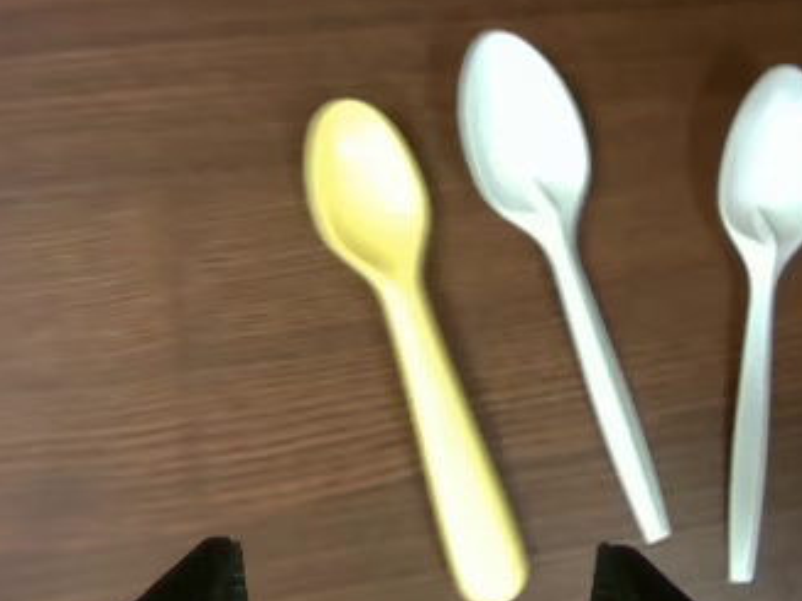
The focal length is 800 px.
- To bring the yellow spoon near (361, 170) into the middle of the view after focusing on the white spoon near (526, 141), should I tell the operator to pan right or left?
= left
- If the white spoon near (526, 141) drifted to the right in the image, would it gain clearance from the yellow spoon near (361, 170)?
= yes
